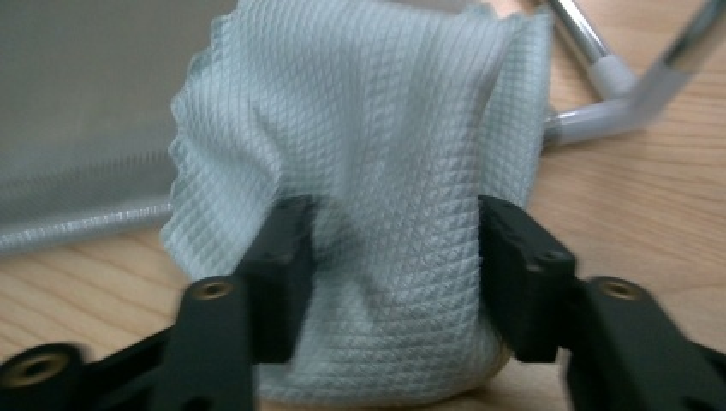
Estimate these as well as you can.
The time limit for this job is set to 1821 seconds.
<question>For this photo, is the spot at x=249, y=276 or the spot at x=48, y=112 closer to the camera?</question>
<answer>the spot at x=249, y=276</answer>
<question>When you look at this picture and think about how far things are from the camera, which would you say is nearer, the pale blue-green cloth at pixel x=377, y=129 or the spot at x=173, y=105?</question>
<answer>the pale blue-green cloth at pixel x=377, y=129</answer>
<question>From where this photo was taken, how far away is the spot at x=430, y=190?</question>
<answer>8.4 centimetres</answer>
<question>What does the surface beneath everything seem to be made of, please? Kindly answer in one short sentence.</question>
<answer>It seems to be made of light wood or a wood-effect laminate.</answer>
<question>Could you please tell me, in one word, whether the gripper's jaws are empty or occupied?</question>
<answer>Occupied</answer>
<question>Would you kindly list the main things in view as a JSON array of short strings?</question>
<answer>["pale blue-green textured cloth", "black gripper jaws", "wood-grain surface", "grey sheet-like object with a shiny edge", "metal rods with a grey joint"]</answer>
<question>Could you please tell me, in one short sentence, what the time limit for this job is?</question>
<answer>The time limit for this job is 1821 seconds.</answer>
